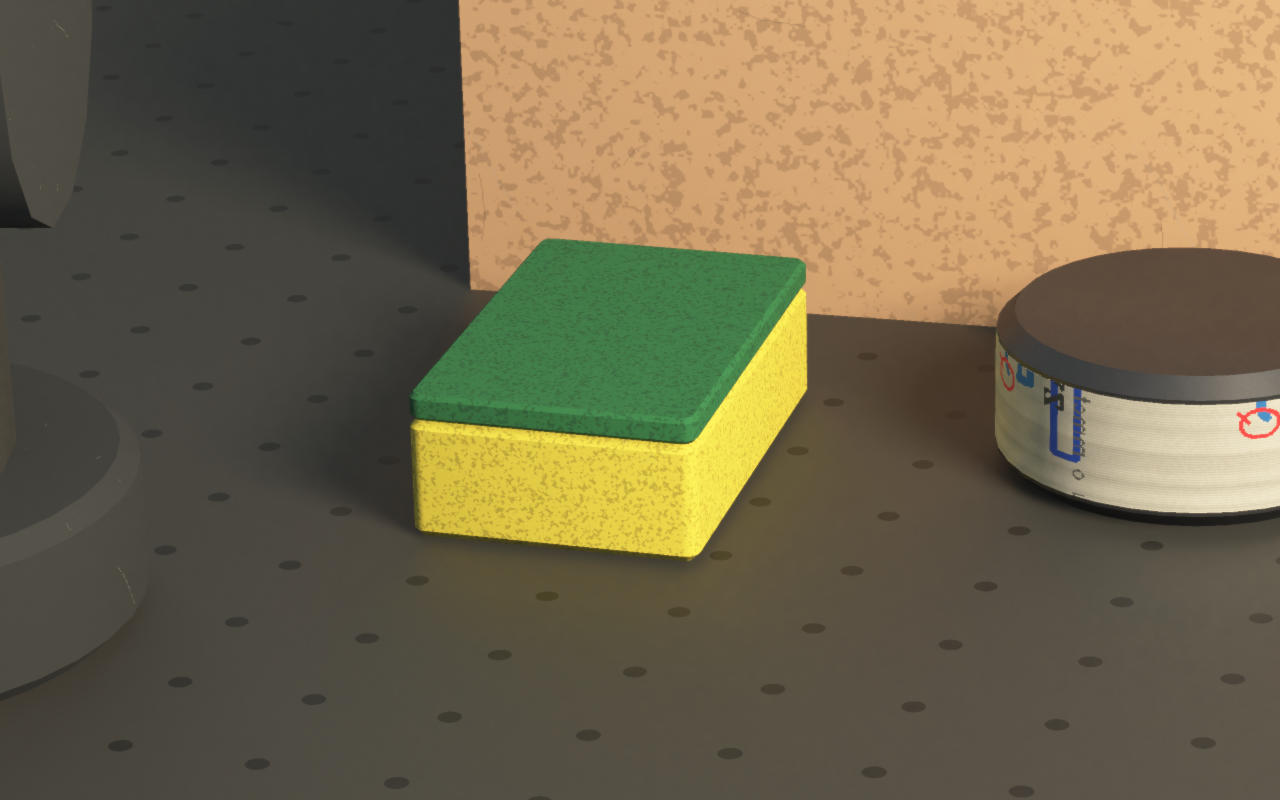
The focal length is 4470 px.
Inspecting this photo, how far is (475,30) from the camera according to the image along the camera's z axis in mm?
1075

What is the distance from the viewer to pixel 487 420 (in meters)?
0.950

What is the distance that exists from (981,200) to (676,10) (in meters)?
0.085

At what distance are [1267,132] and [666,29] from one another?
0.473 ft

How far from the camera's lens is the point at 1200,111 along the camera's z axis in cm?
103.8

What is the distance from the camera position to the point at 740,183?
1073mm

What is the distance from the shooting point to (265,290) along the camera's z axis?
1105 millimetres

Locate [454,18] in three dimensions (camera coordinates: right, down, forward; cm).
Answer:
(-5.4, -11.1, 130.3)

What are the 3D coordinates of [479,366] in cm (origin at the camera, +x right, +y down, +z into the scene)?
(-3.5, -0.7, 96.7)

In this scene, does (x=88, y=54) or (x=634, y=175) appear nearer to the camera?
(x=88, y=54)

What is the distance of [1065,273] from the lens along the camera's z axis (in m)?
1.006

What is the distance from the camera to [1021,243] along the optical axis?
1061mm

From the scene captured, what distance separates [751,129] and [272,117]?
204 mm

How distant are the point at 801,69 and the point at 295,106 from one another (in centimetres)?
22.0

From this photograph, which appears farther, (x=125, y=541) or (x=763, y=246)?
(x=763, y=246)

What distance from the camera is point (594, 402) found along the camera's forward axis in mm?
947

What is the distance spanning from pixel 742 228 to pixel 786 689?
8.21 inches

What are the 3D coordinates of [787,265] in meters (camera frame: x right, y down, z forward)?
(0.034, -0.031, 1.019)

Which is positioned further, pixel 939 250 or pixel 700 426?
pixel 939 250

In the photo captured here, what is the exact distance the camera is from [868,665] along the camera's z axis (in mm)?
903

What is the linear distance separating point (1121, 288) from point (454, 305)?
18.0 cm
